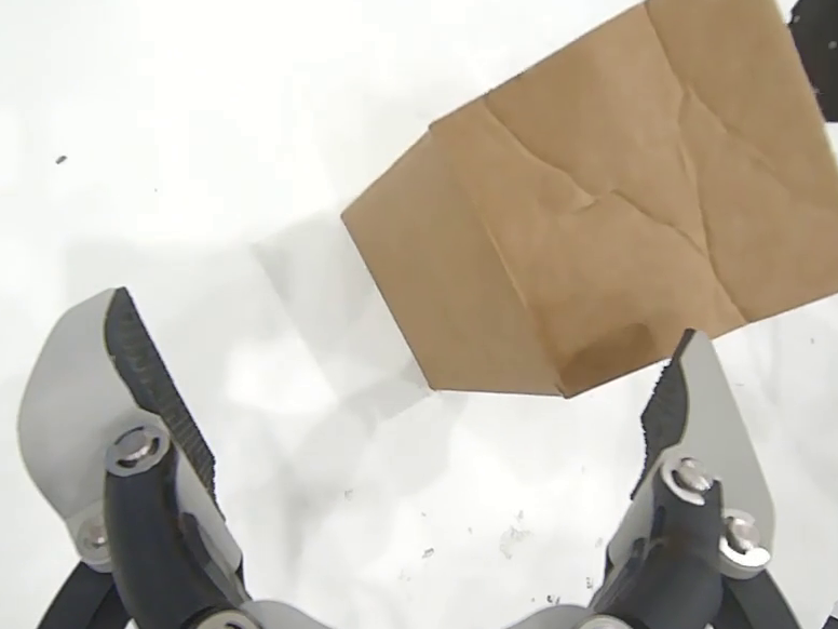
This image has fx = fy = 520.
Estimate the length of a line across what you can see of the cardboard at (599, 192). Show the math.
Real size: about 14.1 cm
Edges: (375, 280), (818, 108)
Size in the image = sqrt((818 - 375)^2 + (280 - 108)^2) = 475 px
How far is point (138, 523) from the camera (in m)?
0.07
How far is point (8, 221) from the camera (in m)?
0.16
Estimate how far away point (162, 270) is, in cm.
17.5
